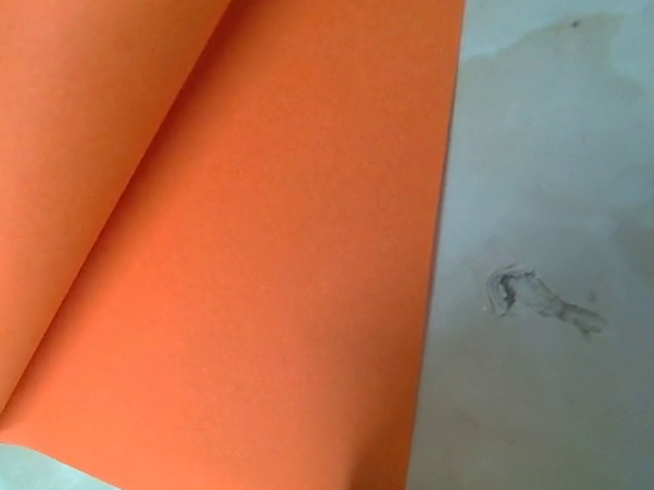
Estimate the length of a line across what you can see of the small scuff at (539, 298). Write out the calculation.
Actual size ≈ 1.3 cm
Endpoints: (485, 285), (594, 311)
Size in the image = √((594 − 485)² + (311 − 285)²) = 112 px
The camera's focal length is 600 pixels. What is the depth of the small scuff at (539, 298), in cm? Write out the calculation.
Distance = focal length × actual size ÷ size in the image = 600 × 1.3 ÷ 112 = 7.0 cm
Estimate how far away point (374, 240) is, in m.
0.078
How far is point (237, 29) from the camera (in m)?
0.077
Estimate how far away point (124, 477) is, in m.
0.117
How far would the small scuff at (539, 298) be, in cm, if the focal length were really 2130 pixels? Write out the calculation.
Distance = focal length × actual size ÷ size in the image = 2130 × 1.3 ÷ 112 = 24.7 cm
